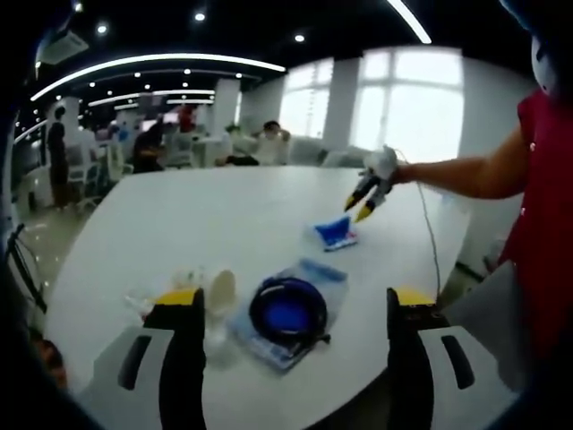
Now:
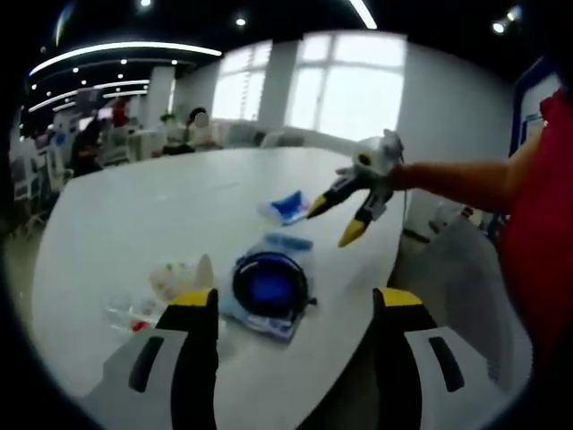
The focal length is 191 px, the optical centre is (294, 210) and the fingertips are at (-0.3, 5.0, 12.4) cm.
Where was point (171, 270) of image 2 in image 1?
[192, 277]
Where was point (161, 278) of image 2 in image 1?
[181, 281]
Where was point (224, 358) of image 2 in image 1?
[216, 369]
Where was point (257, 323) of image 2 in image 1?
[259, 346]
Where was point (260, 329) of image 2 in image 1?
[261, 353]
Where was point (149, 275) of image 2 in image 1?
[171, 277]
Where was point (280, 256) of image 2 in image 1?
[305, 284]
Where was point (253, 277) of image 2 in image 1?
[273, 301]
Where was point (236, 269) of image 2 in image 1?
[260, 289]
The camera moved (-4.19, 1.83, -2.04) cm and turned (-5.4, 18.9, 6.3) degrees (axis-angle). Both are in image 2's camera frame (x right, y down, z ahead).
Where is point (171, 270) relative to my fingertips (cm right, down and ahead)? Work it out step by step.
Same point in image 1: (192, 277)
Lens distortion: too large to triangulate
Depth by eye ≈ 19.6 cm
Right of the camera ≈ -15.6 cm
Down from the camera ≈ 7.7 cm
Offset = (right, down, depth) - fingertips = (-15.6, 7.7, 19.6) - (-0.3, 5.0, 12.4) = (-15.3, 2.7, 7.2) cm
Between the fingers? no
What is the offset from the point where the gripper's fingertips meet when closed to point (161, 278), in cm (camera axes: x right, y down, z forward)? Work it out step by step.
Same point in image 1: (181, 281)
Lens distortion: too large to triangulate
Depth by eye ≈ 18.8 cm
Right of the camera ≈ -16.9 cm
Down from the camera ≈ 8.6 cm
Offset = (right, down, depth) - fingertips = (-16.9, 8.6, 18.8) - (-0.3, 5.0, 12.4) = (-16.6, 3.6, 6.4) cm
Between the fingers? no
